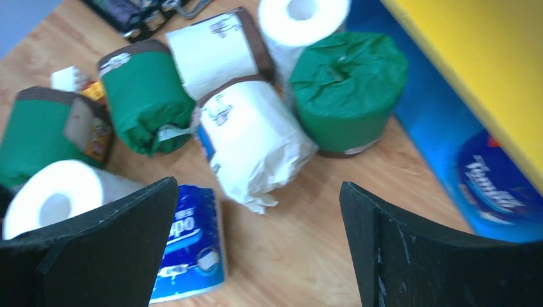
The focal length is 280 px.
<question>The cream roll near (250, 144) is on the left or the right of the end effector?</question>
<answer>Left.</answer>
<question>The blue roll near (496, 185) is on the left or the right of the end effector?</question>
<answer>Right.</answer>
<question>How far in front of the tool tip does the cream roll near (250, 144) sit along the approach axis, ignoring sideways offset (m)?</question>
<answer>Approx. 0.108 m.</answer>
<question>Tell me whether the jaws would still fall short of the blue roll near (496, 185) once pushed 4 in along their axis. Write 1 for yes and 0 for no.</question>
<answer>0</answer>
